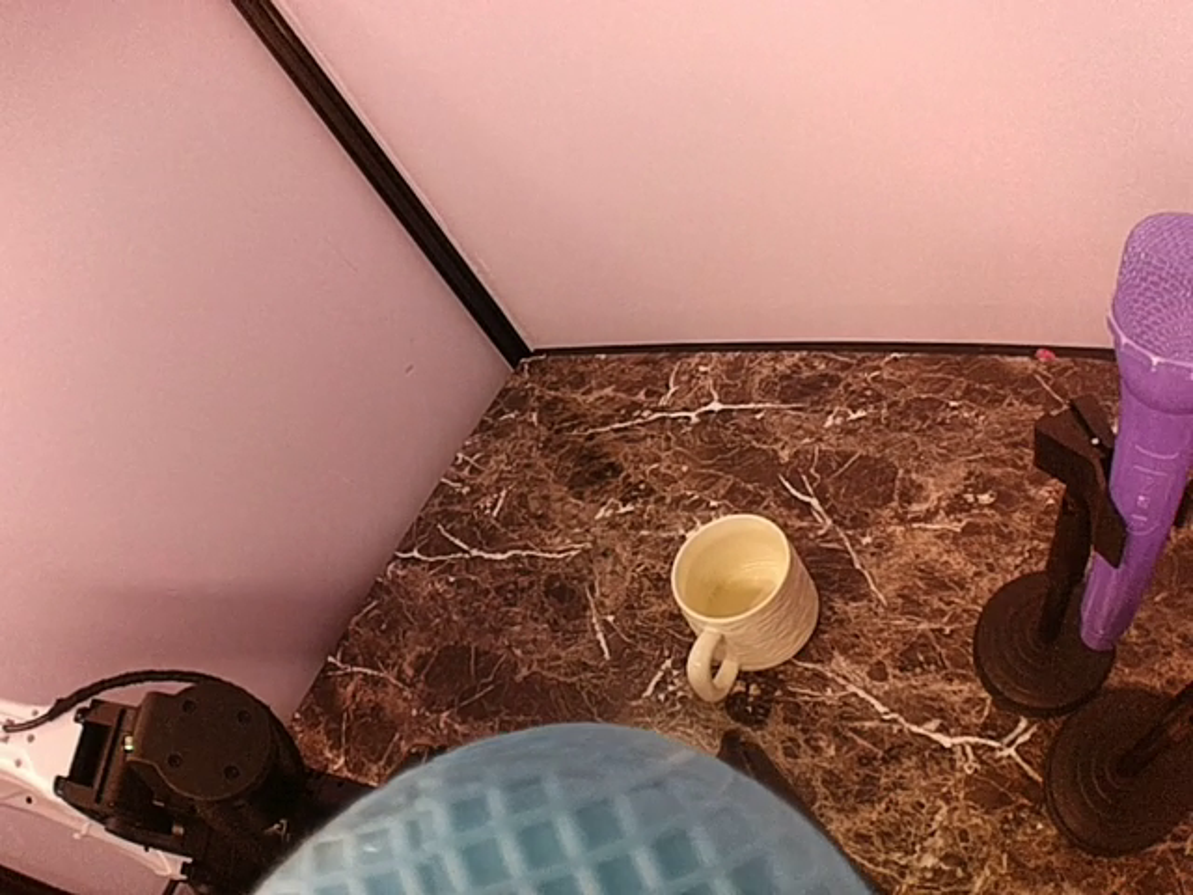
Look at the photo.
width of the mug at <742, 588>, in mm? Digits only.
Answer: 91
